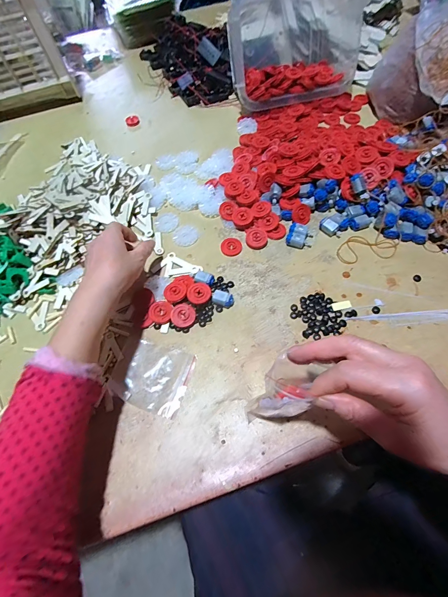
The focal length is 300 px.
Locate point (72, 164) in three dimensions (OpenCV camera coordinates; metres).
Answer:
(-0.287, -0.253, 0.562)

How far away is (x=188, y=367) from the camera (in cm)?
37.6

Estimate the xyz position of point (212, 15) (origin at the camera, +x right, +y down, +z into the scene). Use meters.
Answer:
(-0.029, -0.727, 0.765)

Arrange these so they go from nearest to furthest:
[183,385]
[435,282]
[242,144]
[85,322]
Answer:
[85,322] < [183,385] < [435,282] < [242,144]

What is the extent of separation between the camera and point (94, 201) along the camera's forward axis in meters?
0.49

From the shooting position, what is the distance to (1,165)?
0.58m

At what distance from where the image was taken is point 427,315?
38.3 centimetres

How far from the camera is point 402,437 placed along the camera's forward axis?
20.9 centimetres

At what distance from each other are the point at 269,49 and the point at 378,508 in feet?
2.91

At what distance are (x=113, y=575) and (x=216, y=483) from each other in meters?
0.79

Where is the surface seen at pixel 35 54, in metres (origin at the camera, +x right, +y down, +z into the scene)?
(-0.376, -0.487, 0.593)

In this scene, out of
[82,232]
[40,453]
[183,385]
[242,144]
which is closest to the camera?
[40,453]

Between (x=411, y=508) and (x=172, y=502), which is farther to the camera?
(x=411, y=508)

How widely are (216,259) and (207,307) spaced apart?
84 mm

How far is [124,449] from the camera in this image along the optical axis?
33.3 cm

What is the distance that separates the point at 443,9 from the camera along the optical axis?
0.50 m

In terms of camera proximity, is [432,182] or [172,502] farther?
[432,182]

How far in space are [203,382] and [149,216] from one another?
0.29 meters

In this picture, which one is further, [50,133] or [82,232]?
[50,133]

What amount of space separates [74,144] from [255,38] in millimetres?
441

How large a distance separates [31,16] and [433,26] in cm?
69.6

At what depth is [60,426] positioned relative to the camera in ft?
0.82

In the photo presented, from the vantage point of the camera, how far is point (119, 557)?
2.675ft
